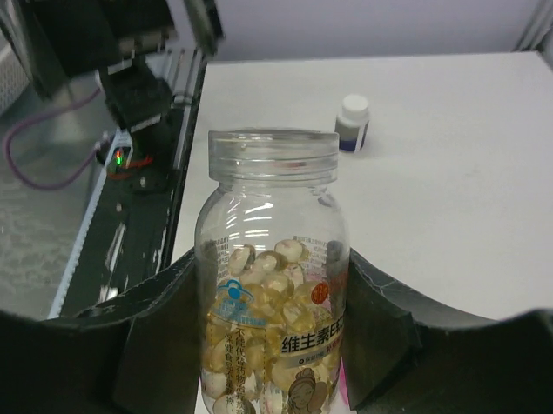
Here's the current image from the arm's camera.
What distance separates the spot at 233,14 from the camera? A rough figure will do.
It's roughly 0.70 m from the lens.

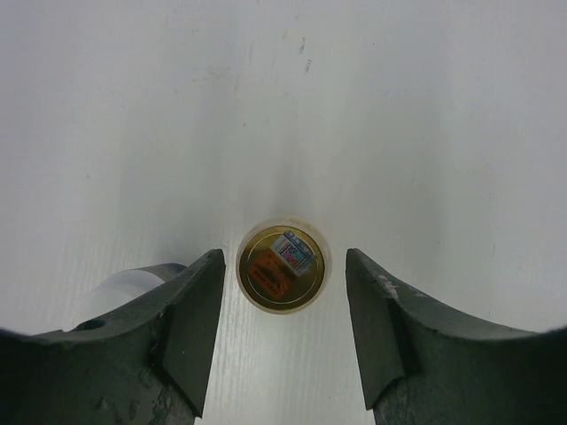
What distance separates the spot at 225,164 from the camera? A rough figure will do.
It's roughly 0.25 m from the lens.

